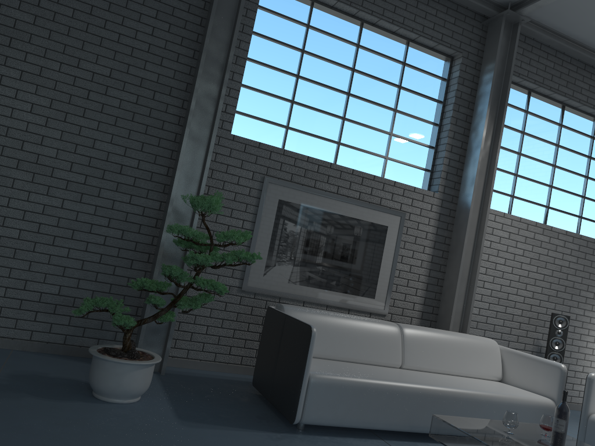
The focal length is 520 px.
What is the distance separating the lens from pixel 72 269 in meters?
3.93

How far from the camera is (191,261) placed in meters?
2.99

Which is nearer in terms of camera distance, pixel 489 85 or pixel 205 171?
pixel 205 171

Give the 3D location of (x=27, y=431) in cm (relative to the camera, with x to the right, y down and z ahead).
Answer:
(-127, 98, 243)

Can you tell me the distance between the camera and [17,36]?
3795mm

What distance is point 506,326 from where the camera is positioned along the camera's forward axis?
5.56 metres

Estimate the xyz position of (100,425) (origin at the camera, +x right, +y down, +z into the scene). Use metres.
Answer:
(-1.02, 1.05, 2.66)

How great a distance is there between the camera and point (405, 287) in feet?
16.6

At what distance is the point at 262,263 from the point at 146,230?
102 centimetres

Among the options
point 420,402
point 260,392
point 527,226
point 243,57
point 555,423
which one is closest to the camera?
point 555,423

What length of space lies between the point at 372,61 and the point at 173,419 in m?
3.81

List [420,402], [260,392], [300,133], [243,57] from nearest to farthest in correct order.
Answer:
1. [420,402]
2. [260,392]
3. [243,57]
4. [300,133]

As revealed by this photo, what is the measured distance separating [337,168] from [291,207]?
1.92ft

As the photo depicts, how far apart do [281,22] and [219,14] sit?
2.68ft

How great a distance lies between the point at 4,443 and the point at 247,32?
3526 mm

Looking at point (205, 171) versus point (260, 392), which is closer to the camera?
point (260, 392)

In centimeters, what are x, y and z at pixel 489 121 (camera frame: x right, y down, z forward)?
(194, -103, 520)

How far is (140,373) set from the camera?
10.1 ft

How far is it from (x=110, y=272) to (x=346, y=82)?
2.81 meters

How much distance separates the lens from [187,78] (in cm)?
426

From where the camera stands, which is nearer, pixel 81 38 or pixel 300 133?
pixel 81 38

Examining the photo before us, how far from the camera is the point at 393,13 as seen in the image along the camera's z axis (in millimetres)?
5018

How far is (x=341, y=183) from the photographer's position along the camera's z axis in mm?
4804
